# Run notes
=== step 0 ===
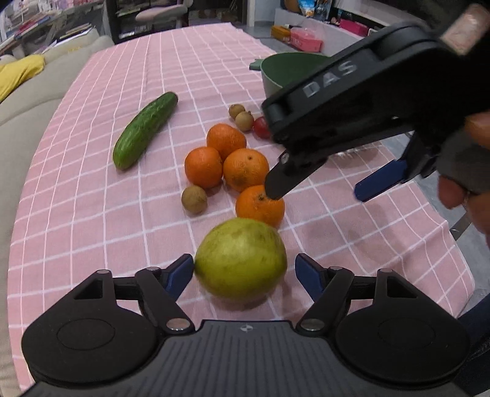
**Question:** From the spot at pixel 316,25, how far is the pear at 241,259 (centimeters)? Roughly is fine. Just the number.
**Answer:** 235

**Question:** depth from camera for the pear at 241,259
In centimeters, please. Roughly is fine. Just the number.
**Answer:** 14

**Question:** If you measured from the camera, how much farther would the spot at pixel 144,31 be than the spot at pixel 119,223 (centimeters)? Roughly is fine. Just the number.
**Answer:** 157

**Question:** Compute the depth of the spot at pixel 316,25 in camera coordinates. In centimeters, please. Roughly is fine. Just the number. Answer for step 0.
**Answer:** 160

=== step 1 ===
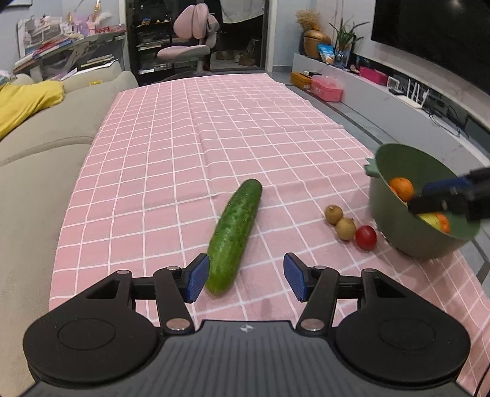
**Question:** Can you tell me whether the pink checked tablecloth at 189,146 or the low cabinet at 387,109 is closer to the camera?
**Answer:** pink checked tablecloth

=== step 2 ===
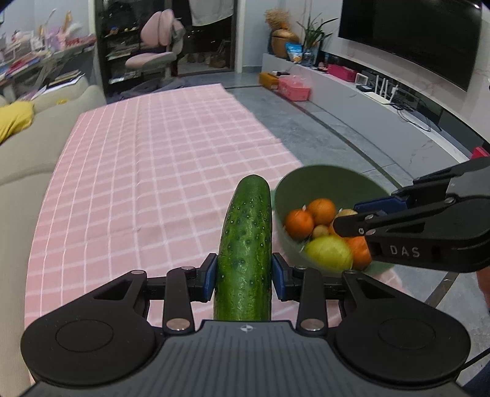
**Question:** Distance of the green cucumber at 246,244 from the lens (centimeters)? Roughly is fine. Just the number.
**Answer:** 13

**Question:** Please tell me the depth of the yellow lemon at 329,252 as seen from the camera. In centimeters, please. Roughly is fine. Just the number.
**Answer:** 26

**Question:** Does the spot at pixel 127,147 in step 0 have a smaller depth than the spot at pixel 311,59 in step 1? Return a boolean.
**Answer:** True

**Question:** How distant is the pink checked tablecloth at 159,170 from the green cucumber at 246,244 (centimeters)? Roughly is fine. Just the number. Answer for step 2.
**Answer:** 37

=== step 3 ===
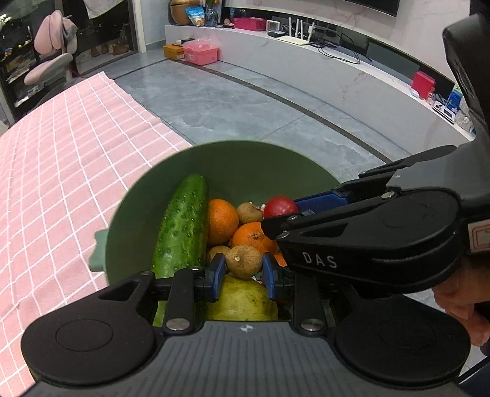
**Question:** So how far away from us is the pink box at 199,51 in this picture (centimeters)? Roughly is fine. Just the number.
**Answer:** 153

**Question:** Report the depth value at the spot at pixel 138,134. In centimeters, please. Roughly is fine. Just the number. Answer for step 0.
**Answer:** 26

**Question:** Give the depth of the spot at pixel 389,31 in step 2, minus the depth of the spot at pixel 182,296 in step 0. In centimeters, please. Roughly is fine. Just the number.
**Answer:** 86

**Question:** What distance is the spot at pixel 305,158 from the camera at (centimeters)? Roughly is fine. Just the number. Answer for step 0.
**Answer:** 9

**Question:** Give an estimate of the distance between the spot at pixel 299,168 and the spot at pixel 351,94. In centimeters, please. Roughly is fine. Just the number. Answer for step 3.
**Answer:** 123

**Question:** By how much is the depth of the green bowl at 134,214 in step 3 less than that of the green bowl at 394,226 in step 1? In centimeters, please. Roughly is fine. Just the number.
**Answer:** 5

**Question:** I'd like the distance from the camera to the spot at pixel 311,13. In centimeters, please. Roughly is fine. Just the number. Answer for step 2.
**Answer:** 169

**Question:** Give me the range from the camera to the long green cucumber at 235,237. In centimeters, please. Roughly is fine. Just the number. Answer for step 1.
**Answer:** 23

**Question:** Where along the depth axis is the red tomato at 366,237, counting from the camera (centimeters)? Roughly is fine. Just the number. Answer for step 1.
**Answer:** 25

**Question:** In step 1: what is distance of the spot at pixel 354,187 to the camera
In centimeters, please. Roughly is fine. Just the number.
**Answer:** 35

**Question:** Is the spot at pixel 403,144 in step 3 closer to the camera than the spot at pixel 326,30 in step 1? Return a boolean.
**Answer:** True

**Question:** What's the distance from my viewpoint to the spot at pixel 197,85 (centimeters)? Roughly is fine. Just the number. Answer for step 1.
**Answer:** 71

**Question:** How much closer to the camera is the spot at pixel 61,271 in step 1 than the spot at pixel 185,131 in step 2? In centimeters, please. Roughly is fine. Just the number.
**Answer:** 36

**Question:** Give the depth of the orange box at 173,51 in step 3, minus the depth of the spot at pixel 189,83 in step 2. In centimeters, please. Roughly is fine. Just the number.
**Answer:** -55

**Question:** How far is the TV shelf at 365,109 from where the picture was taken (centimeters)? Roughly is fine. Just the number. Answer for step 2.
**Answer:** 143

